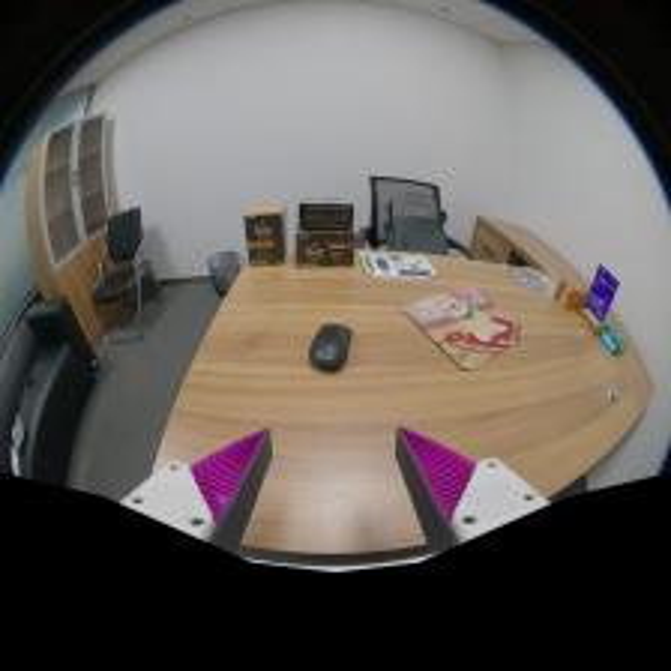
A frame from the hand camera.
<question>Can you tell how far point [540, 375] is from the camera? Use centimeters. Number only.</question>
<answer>40.0</answer>
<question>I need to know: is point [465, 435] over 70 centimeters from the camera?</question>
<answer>No.</answer>
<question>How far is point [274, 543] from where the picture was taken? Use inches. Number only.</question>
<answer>8.2</answer>
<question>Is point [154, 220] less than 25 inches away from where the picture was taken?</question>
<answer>No.</answer>
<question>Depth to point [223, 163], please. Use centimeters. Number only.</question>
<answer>139.7</answer>
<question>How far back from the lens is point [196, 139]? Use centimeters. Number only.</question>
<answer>123.3</answer>
